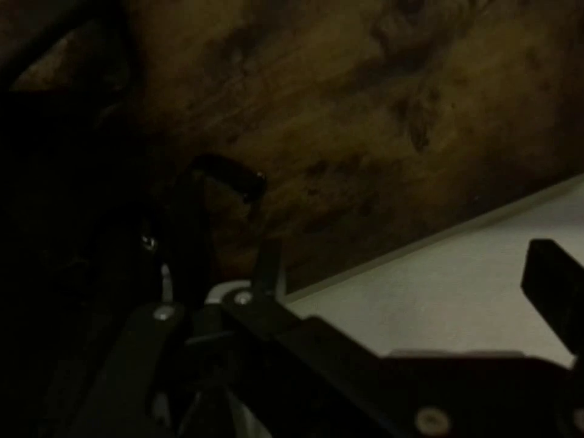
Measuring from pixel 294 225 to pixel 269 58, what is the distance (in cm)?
16.1

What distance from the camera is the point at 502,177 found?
1.423 feet

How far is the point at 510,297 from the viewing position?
0.38 meters

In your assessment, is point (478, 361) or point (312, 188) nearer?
point (478, 361)

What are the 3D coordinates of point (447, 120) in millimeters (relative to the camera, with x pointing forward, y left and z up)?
(414, -147, 93)

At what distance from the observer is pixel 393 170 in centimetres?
43.2

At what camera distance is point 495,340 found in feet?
1.18

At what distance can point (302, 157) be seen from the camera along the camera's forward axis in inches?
16.87

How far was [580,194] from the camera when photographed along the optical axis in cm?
43.1

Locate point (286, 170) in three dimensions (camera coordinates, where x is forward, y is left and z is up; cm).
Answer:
(43.3, 0.5, 4.7)

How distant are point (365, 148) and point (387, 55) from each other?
0.09 meters

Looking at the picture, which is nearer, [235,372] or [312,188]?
[235,372]

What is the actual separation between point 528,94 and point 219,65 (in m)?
0.29

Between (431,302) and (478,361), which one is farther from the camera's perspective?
(431,302)

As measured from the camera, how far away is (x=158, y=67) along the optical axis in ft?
1.31

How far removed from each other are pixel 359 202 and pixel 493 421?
37.4 cm

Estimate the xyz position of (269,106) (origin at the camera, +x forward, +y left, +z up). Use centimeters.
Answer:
(41.1, 2.0, 10.3)

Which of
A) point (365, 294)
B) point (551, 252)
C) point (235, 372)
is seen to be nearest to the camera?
point (235, 372)

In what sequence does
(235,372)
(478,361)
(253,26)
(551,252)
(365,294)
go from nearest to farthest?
1. (478,361)
2. (235,372)
3. (551,252)
4. (253,26)
5. (365,294)

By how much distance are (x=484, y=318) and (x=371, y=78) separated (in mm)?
236

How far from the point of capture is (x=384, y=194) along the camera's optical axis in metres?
0.44

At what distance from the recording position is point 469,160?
428 millimetres

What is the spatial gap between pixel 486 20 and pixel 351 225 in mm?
224
